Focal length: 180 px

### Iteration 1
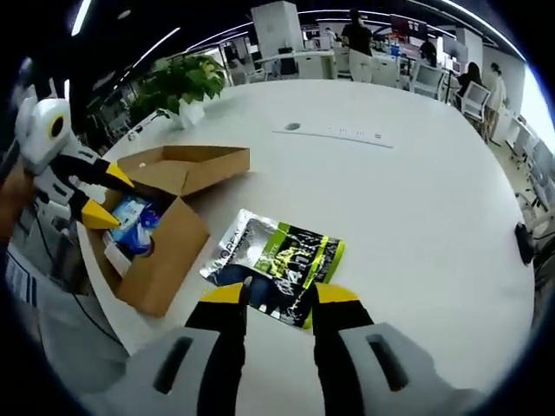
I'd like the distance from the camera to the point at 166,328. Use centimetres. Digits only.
17.7

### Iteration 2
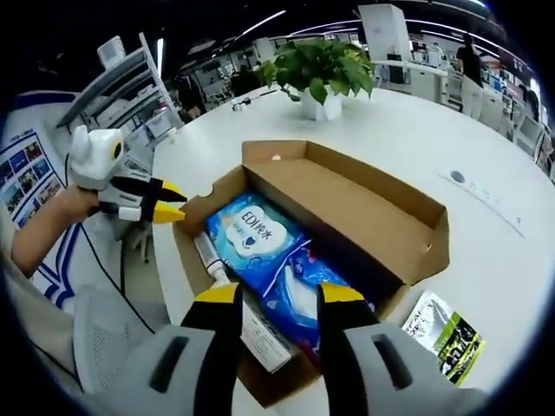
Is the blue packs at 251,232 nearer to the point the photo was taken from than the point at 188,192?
Yes.

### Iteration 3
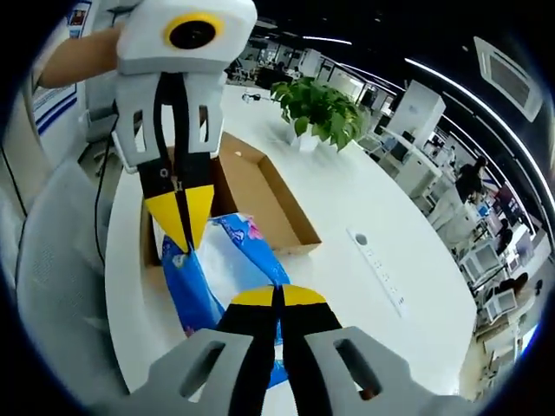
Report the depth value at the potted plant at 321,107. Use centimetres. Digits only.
55.4
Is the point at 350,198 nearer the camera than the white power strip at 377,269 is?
No.
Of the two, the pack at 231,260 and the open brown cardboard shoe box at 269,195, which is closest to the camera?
pack
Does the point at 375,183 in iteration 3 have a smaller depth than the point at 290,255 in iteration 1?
No.
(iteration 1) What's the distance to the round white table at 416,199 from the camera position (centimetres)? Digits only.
23.7

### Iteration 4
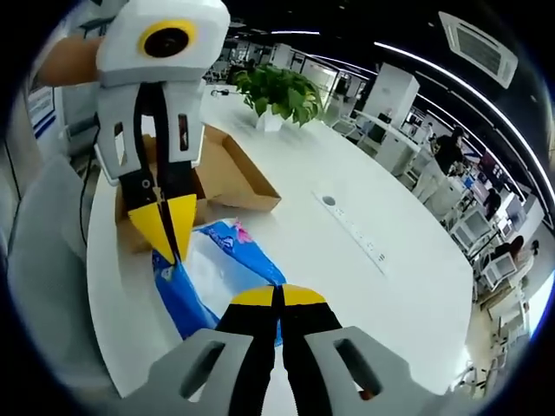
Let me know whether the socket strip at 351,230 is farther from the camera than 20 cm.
Yes.
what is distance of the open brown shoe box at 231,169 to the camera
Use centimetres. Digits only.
43.7

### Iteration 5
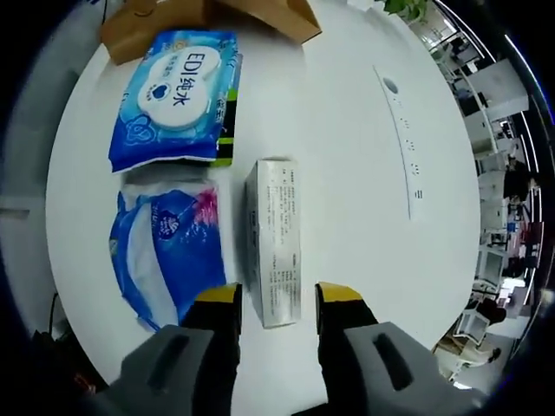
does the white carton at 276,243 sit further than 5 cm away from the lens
Yes.
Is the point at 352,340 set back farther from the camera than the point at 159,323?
No.

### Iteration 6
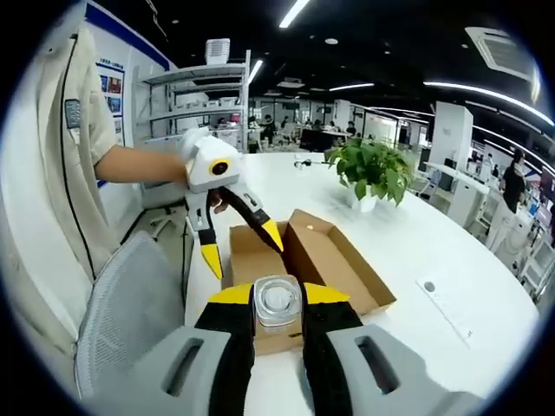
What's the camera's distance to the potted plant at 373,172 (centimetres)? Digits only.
59.1
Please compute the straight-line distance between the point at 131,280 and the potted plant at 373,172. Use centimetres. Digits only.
75.4
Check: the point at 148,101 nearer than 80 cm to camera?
No.
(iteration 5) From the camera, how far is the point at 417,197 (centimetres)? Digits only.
23.5
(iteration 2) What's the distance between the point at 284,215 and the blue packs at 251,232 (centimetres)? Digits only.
5.3
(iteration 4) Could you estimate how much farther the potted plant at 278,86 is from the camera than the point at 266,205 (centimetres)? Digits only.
20.3
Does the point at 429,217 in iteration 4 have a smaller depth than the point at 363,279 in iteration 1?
No.
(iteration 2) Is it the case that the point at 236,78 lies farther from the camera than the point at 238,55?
No.
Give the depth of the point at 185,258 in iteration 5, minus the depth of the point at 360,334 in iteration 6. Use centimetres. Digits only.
5.6
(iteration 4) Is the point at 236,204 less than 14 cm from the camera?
No.
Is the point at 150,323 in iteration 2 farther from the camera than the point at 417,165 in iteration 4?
No.
